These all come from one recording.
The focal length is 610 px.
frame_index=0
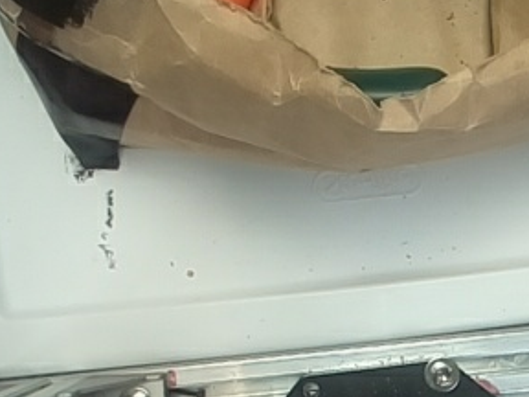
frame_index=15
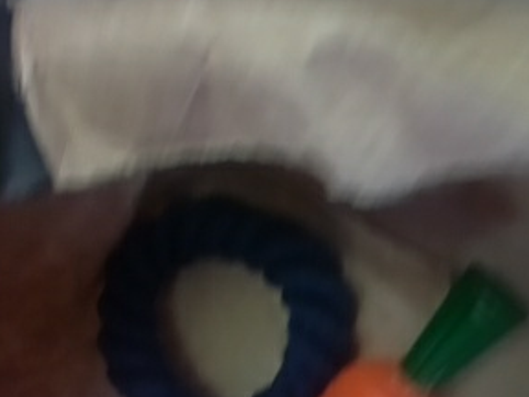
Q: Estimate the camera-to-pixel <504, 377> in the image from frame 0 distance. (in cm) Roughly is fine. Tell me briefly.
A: About 26 cm from the camera.
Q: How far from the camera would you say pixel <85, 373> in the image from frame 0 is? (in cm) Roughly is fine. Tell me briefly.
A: Pixel <85, 373> in the image from frame 0 sits about 28 cm away.
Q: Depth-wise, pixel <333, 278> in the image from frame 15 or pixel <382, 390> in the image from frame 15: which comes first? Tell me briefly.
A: Pixel <382, 390> in the image from frame 15, by the look of it.
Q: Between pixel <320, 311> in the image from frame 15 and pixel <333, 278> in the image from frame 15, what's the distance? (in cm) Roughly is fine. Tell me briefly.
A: Roughly 1 cm in a straight line.
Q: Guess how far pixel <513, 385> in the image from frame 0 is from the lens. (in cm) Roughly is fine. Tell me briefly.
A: Maybe 26 cm.
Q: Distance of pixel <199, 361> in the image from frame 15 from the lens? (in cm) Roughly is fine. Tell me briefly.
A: 19 cm.
